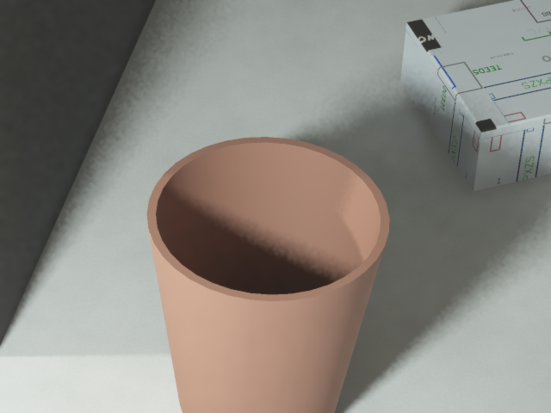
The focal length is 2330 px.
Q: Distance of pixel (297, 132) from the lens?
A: roughly 94.8 cm
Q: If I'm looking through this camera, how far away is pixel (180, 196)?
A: roughly 80.0 cm
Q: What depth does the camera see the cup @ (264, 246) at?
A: roughly 83.2 cm
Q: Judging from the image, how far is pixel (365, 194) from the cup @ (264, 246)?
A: roughly 5.4 cm
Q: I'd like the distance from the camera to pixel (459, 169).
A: roughly 93.4 cm
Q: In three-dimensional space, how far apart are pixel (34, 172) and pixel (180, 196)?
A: roughly 7.7 cm
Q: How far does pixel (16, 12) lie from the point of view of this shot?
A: roughly 78.8 cm
